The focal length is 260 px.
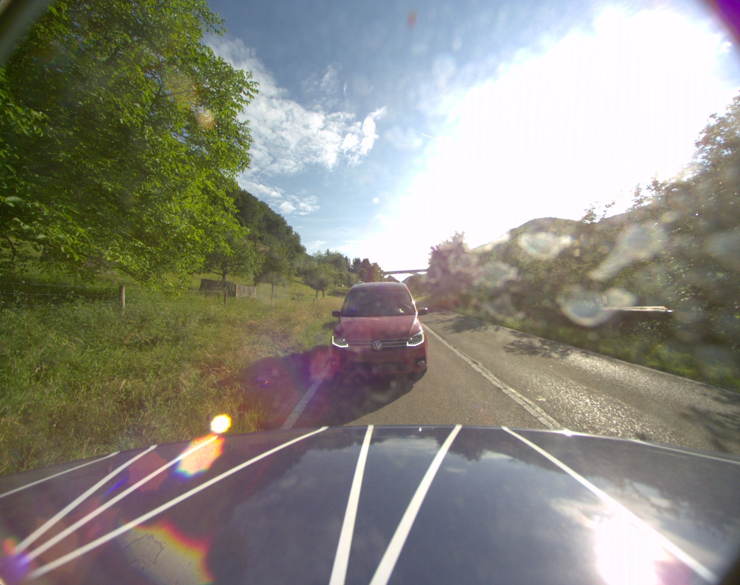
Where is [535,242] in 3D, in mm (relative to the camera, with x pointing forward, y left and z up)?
(21399, -13473, 4378)

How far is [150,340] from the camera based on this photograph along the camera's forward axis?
559 centimetres

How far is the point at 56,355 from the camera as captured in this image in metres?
3.87

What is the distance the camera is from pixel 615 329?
912cm

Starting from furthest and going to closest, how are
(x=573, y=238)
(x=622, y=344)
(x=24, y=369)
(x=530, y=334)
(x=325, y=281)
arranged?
(x=325, y=281)
(x=573, y=238)
(x=530, y=334)
(x=622, y=344)
(x=24, y=369)

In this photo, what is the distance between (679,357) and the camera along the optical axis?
5949 mm

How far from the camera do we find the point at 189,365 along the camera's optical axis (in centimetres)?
477

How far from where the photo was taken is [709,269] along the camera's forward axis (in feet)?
17.2

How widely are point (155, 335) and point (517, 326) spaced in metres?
11.5

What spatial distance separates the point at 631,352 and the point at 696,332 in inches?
53.8

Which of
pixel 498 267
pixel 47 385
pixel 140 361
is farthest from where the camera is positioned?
pixel 498 267

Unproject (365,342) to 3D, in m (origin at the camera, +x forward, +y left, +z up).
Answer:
(4.22, 0.10, -0.77)

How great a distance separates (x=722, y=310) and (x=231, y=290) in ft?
61.4

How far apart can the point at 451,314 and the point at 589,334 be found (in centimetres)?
866

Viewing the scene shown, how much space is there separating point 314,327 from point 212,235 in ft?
16.3

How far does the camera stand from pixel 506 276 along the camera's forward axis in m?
15.9

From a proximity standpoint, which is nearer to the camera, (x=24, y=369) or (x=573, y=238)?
(x=24, y=369)

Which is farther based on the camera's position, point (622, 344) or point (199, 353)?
point (622, 344)

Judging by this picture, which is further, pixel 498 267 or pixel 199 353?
pixel 498 267

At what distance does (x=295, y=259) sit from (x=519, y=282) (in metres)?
56.0

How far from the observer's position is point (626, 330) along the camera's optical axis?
8.69 meters

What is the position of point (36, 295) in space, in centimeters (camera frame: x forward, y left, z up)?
(667, 859, -1)

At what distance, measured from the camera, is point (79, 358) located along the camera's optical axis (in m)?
4.34
